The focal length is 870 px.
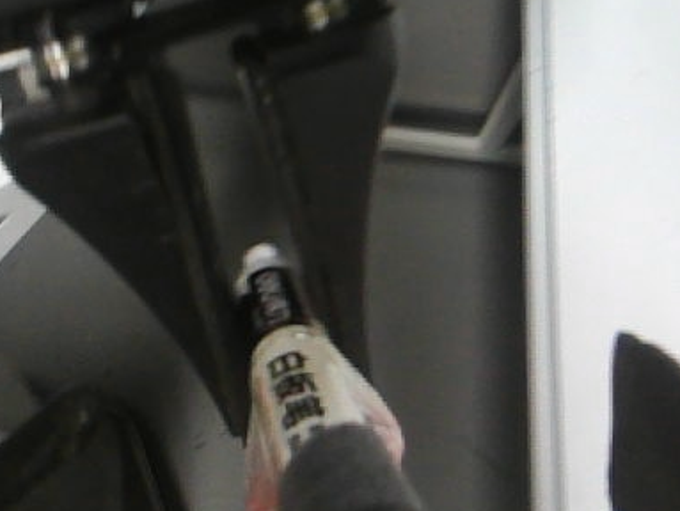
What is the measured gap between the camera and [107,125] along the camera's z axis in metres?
0.129

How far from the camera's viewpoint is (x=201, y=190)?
0.479ft

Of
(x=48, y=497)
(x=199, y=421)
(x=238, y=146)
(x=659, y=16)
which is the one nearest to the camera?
(x=48, y=497)

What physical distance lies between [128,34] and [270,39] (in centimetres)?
2.1

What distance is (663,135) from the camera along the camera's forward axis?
43.6 cm

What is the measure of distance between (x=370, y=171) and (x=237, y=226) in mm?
29

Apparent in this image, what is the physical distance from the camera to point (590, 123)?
0.477 metres

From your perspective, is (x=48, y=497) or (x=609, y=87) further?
(x=609, y=87)

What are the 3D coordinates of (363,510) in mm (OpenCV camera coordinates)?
(3, 28, 98)

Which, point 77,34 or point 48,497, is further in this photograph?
point 77,34

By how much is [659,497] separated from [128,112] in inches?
3.46

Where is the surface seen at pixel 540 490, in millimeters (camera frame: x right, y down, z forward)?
(99, 115, 439)

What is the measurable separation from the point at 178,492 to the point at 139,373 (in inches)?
5.86

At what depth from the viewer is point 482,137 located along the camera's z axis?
1185 millimetres

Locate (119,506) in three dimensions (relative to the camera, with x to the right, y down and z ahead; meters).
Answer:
(-0.029, 0.032, 0.117)

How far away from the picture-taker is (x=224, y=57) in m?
0.137

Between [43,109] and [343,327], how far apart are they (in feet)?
0.233

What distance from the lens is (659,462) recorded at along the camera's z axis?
0.100 m

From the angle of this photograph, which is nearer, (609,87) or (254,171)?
(254,171)

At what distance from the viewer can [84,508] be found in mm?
102

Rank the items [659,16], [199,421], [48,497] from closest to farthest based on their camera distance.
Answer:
[48,497] → [659,16] → [199,421]

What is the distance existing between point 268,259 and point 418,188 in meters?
1.074

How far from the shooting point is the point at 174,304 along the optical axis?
15.7 cm
